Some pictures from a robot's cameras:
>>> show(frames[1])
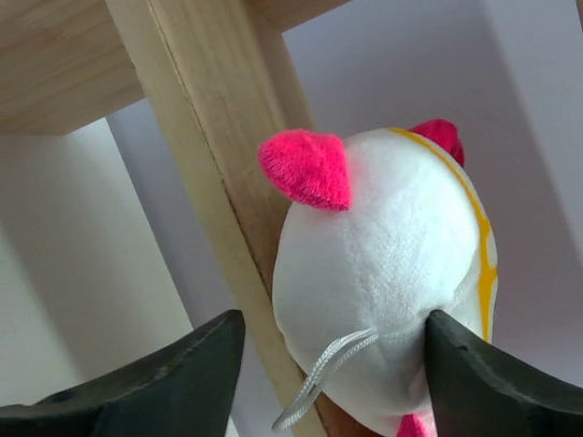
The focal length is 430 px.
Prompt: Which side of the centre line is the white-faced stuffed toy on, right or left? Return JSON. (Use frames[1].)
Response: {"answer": "right"}

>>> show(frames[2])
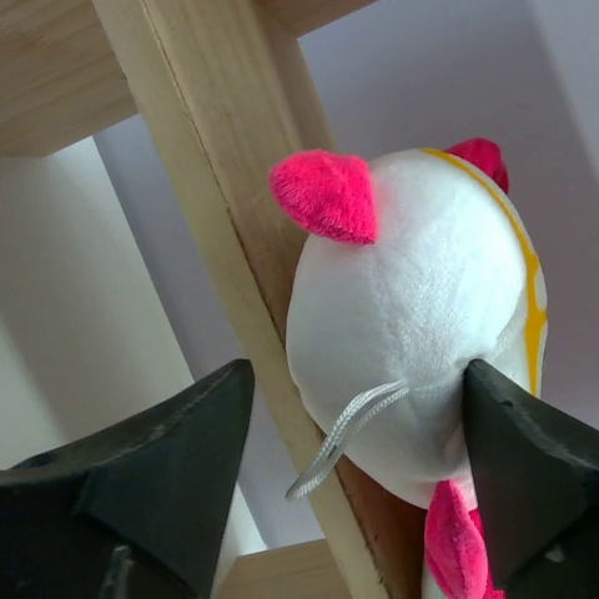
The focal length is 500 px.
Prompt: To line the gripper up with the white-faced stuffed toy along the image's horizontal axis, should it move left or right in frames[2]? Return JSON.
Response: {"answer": "right"}

